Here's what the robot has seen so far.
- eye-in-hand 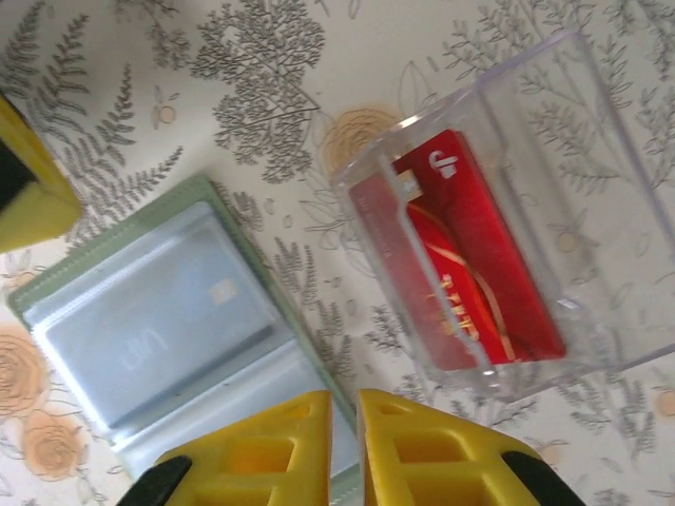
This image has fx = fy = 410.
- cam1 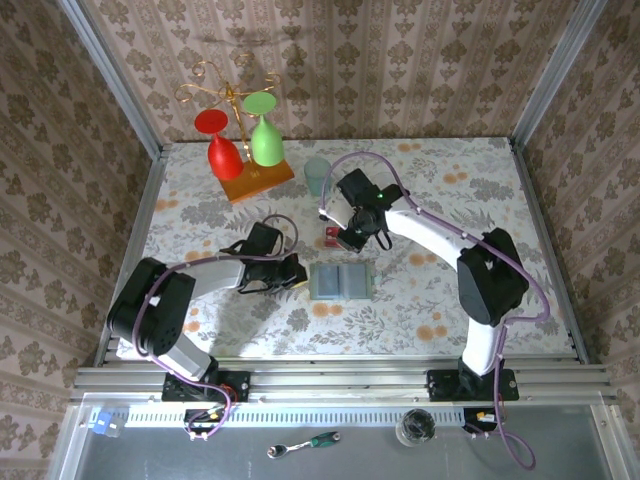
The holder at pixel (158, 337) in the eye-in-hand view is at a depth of 17.6 centimeters.
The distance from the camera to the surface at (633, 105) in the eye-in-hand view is 18.2 centimeters.
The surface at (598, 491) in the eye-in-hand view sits 18.9 centimeters from the camera.
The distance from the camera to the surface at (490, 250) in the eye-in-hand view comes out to 14.2 centimeters.
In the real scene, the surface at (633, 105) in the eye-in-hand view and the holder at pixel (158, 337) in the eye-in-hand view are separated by 23.3 centimeters, point to point.
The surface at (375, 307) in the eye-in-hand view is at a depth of 18.6 centimeters.
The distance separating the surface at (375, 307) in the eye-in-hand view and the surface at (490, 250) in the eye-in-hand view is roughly 6.2 centimeters.
